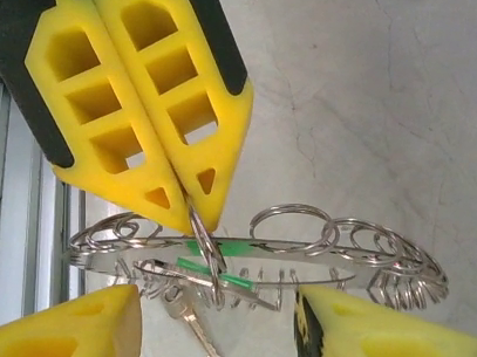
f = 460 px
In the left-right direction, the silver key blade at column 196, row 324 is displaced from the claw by 0.01 meters left.
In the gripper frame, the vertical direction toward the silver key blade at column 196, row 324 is down.
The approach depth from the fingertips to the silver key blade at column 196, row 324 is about 0.12 meters.
